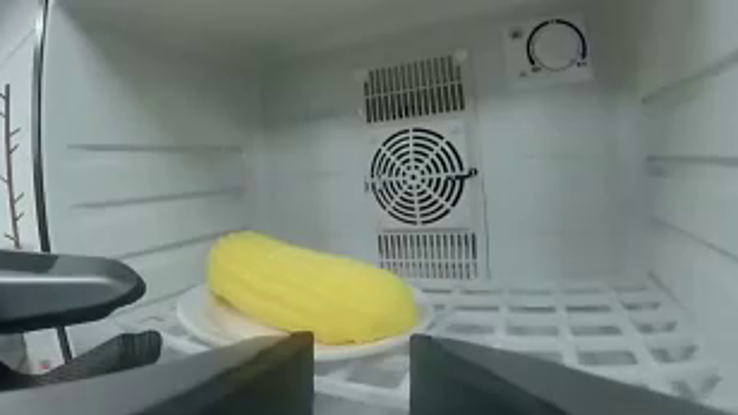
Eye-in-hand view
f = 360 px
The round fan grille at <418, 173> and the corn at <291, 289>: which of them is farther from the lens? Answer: round fan grille
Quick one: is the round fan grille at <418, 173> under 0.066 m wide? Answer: No.
